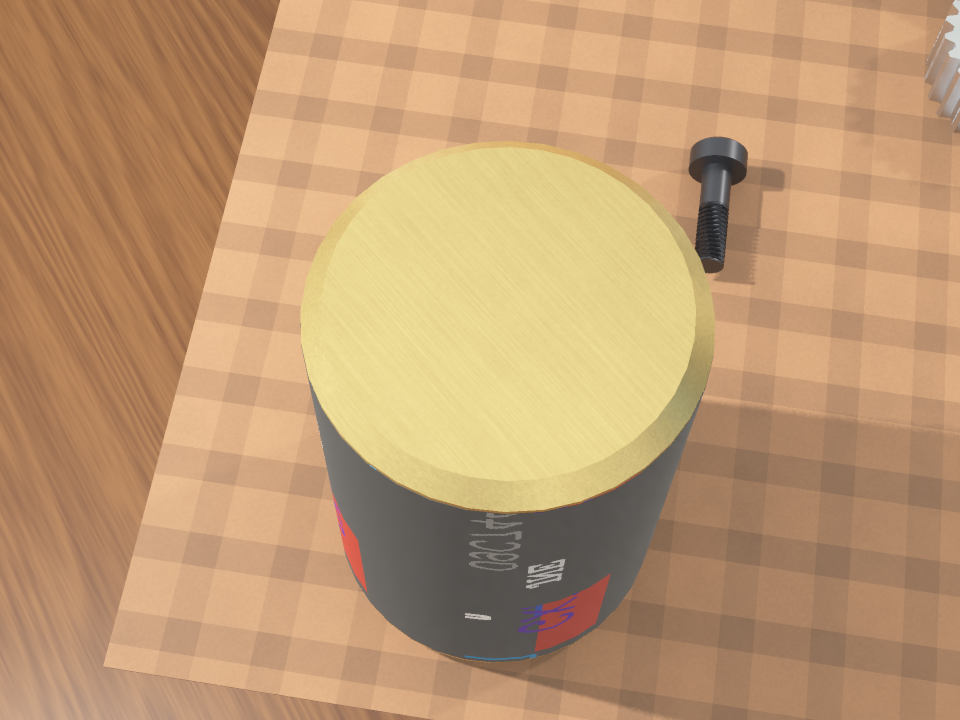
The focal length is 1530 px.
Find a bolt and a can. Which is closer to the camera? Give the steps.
Bolt: at (716, 182), depth ≈ 39.6 cm
Can: at (503, 390), depth ≈ 26.2 cm
Depths: 26.2 < 39.6
Answer: can
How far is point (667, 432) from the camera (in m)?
0.262
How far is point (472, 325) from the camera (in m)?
0.267
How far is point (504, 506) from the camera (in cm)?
25.6
